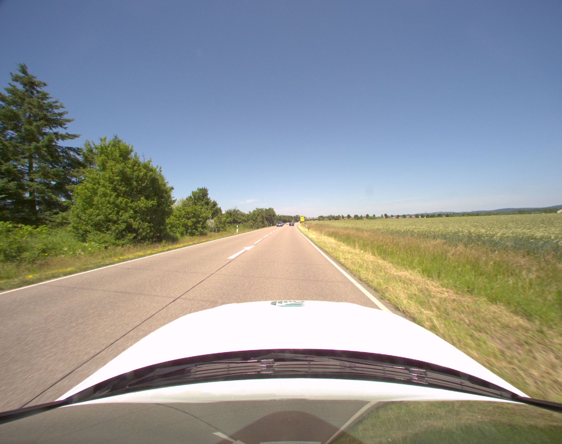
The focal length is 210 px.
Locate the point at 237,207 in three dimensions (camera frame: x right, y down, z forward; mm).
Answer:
(-10388, -2863, 45956)

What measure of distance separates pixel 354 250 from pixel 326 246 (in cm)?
152

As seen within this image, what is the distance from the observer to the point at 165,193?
686 inches

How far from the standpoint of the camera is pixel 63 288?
16.3ft

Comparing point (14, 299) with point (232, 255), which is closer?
point (14, 299)

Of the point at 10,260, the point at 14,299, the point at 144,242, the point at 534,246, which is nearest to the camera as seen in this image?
the point at 14,299

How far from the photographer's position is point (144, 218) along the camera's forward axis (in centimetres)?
1448

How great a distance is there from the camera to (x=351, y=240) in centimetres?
1375

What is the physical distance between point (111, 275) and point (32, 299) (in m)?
2.03

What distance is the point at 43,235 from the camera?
959cm

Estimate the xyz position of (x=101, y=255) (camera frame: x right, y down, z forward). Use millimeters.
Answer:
(-8850, 1646, 10121)

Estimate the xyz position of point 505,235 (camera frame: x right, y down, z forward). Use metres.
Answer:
(7.92, 0.53, 7.56)

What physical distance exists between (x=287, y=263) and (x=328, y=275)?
2312 millimetres

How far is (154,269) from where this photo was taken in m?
6.95

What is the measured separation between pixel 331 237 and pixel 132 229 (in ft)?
52.4

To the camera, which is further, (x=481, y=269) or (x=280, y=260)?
(x=280, y=260)

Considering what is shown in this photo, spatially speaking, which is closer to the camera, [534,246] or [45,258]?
[534,246]

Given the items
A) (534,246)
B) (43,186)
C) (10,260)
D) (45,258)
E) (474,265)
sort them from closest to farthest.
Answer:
(474,265) < (534,246) < (10,260) < (45,258) < (43,186)

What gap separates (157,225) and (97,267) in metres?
8.95

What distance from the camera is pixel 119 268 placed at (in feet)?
23.3

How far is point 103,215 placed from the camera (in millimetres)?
13175

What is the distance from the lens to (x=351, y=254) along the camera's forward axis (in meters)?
9.20

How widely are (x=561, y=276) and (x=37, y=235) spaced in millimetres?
17868
